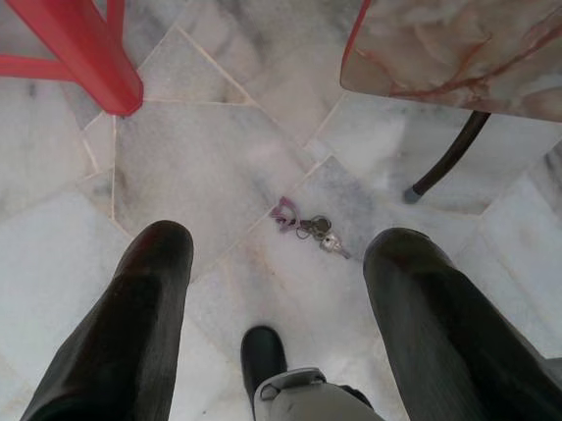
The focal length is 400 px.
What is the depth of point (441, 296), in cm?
7.1
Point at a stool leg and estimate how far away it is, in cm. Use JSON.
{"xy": [456, 151], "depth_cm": 55.6}
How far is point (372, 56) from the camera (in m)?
0.372
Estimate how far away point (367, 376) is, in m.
0.651
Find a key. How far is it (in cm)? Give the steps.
Location: (330, 244)
Edge pixels: (324, 237), (346, 258)
Span in the image = sqrt((346 - 324)^2 + (258 - 237)^2) = 30 px
True span ≈ 5.1 cm
Depth = focal length * true span / span in the image = 400 * 5.1 / 30 = 68.0 cm
